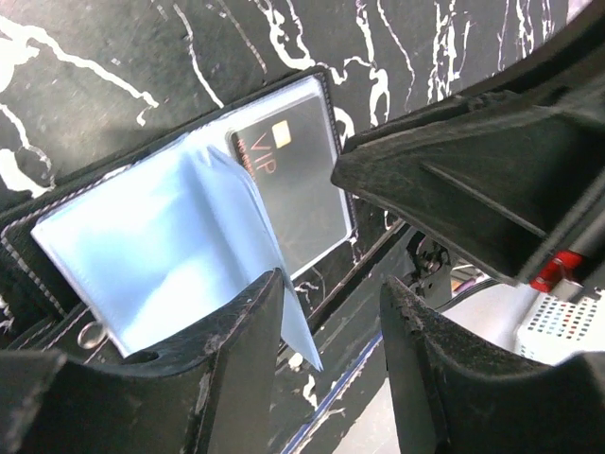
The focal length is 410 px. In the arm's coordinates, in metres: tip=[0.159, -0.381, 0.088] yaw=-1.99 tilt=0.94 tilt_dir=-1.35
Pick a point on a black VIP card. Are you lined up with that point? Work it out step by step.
Black VIP card: pixel (285, 150)
Spot straight below the gripper: (240, 241)
Offset right in the image ≈ 0.038 m
Offset up in the image ≈ 0.033 m
Image right, in the arm's axes = (cos(yaw), sin(yaw)) = (cos(-1.99), sin(-1.99)) = (-0.407, -0.913)
Image up, in the arm's axes = (-sin(yaw), cos(yaw)) = (0.913, -0.407)
Move = offset right · image right + offset up · image up = 0.038 · (-0.407, -0.913) + 0.033 · (0.913, -0.407) = (0.015, -0.048) m
Target = tip + move = (0.159, -0.381) + (0.015, -0.048) = (0.174, -0.429) m
Distance to move = √(0.015² + (-0.048)²) = 0.050 m
Lined up (within 0.02 m)? 0.050 ≥ 0.02, so no
